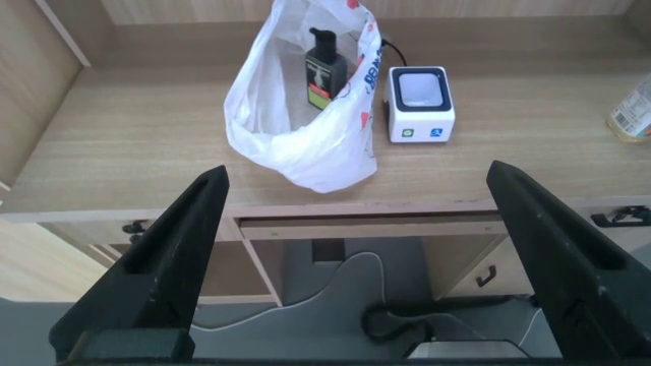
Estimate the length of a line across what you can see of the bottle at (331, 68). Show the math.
Actual size ≈ 6.3 cm
Edge pixels: (306, 68), (346, 68)
Size in pixels = 346 − 306 = 40 px
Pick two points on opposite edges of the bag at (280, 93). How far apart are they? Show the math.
Actual size ≈ 22.1 cm
Edge pixels: (228, 92), (373, 97)
Size in pixels = √((373 − 228)² + (97 − 92)²) = 145 px
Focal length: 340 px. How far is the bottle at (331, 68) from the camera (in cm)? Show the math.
Distance from the camera = focal length × actual size ÷ size in pixels = 340 × 6.3 ÷ 40 = 53.5 cm
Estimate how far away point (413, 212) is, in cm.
54.9
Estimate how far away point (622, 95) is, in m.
0.614
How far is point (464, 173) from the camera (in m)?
0.512
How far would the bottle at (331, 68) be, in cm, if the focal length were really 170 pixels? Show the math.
Distance from the camera = focal length × actual size ÷ size in pixels = 170 × 6.3 ÷ 40 = 26.8 cm
